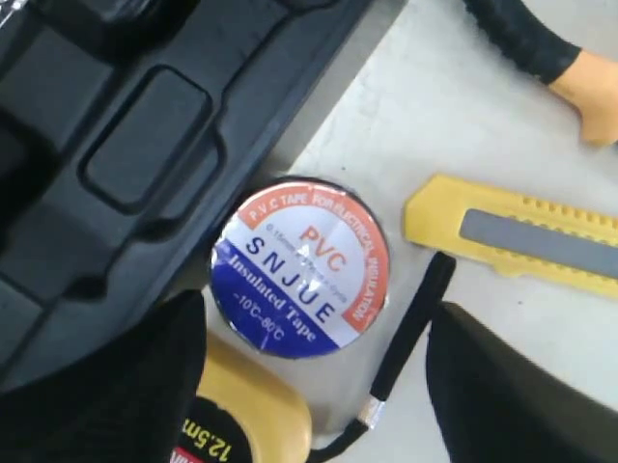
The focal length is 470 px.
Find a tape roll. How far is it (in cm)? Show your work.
Position in the image: (301, 265)
Edges: (237, 333), (364, 206)
Span in the image = √((364 - 237)² + (333 - 206)²) = 180 px
Real span ≈ 5.0 cm
Depth = focal length × real span / span in the image = 470 × 5.0 / 180 = 13.1 cm
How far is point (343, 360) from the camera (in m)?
0.152
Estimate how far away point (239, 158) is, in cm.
12.5
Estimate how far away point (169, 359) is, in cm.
9.3
